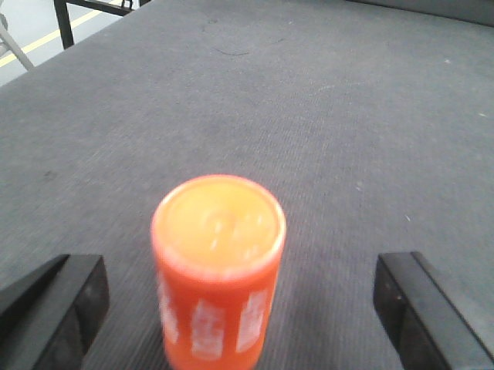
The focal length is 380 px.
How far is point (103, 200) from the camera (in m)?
0.225
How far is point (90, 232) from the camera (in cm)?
20.6
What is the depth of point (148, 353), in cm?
15.9
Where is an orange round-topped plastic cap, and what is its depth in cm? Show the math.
Location: (218, 227)
Opposite edges: (151, 228), (285, 228)
Apparent size = 285 − 151 = 134 px
Actual size ≈ 4.3 cm
Depth = focal length × actual size ÷ apparent size = 380 × 4.3 ÷ 134 = 12.2 cm
